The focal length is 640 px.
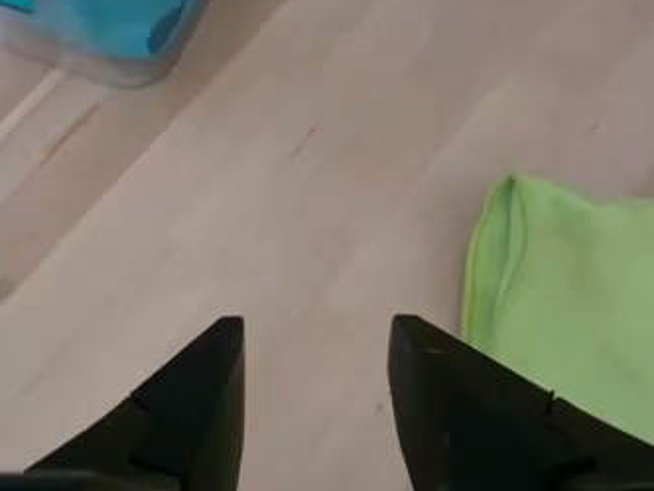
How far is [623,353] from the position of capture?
1.096 feet

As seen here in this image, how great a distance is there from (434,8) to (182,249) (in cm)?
21.5

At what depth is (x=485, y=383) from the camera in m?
0.081

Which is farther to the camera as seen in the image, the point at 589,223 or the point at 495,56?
the point at 495,56

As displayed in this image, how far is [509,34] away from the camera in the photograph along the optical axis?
0.395 m

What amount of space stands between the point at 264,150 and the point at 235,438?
298 mm

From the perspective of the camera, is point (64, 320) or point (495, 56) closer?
point (64, 320)

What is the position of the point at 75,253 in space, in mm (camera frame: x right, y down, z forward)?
(-149, 5, 362)

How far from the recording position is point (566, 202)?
350 millimetres

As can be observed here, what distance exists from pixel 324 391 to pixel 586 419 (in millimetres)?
267

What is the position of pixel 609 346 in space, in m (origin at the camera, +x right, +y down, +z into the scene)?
(0.139, 0.050, 0.335)

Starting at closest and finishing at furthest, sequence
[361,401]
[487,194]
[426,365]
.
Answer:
[426,365]
[361,401]
[487,194]

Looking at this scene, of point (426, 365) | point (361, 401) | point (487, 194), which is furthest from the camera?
point (487, 194)

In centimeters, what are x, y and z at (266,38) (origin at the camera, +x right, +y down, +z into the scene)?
(-3.9, -13.2, 40.3)

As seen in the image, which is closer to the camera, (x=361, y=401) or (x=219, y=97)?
(x=361, y=401)

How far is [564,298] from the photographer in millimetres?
344

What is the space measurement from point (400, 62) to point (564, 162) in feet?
0.362

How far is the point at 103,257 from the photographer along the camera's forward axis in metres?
0.360

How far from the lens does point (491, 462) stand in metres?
0.071

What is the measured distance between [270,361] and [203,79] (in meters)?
0.182

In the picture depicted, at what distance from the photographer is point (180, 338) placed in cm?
34.4

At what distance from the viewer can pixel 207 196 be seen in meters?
0.370
